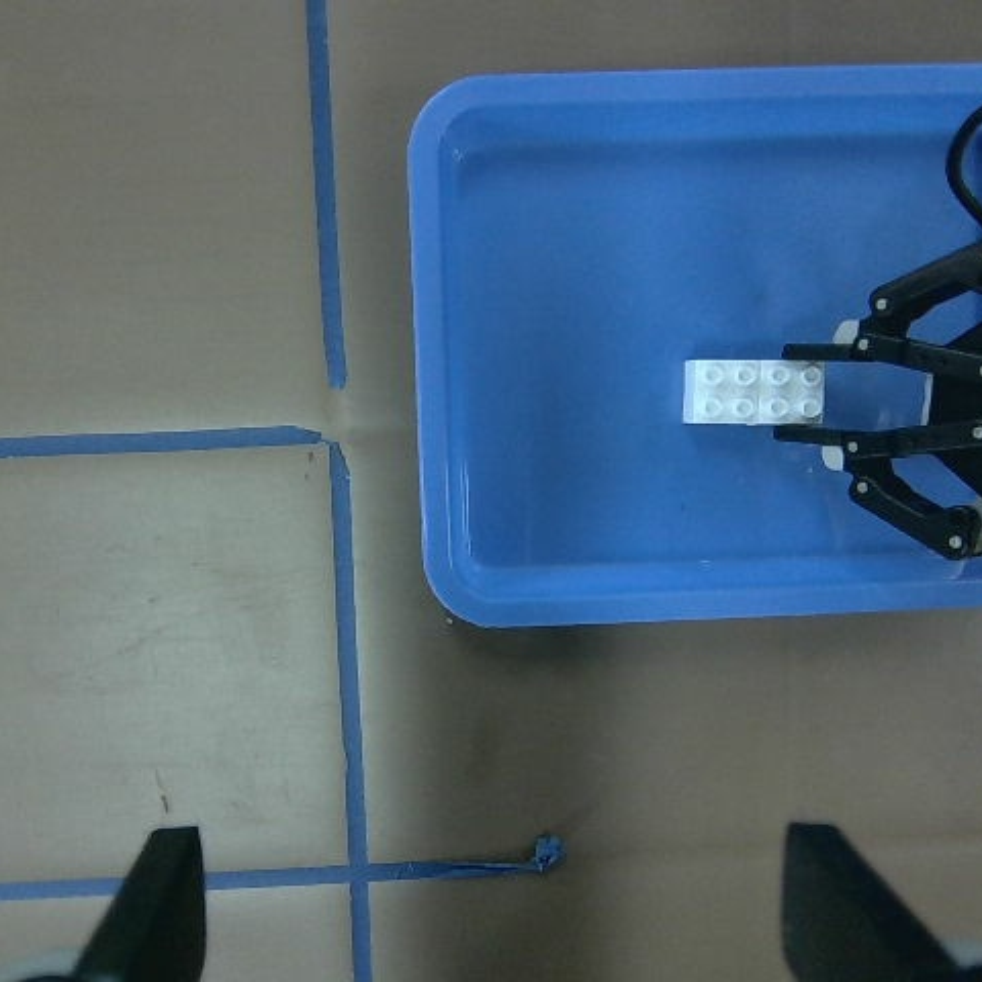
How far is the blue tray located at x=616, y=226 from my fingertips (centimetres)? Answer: 38.7cm
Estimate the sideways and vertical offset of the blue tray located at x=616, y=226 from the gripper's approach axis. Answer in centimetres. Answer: 8.3cm to the right, then 15.7cm up
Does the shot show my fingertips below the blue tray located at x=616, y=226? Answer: yes
